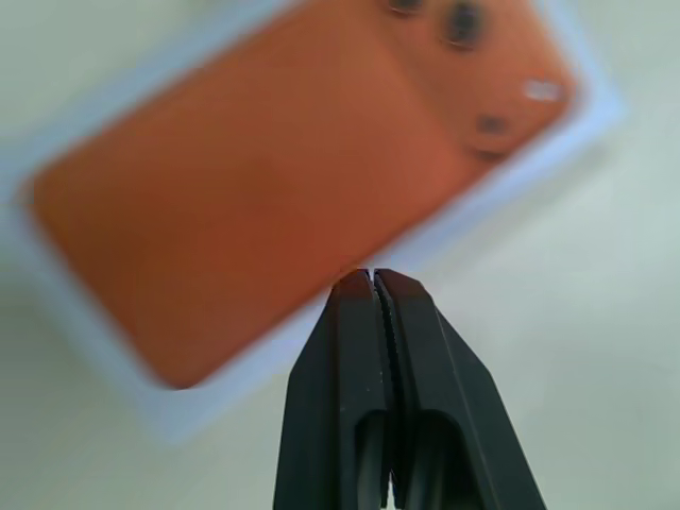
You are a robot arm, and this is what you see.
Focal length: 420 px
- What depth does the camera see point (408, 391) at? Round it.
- 0.06 meters
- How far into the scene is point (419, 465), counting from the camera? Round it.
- 0.06 meters
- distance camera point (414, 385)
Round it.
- 0.06 meters
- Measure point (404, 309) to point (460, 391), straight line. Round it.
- 0.02 meters
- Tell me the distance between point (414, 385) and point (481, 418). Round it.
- 0.01 meters
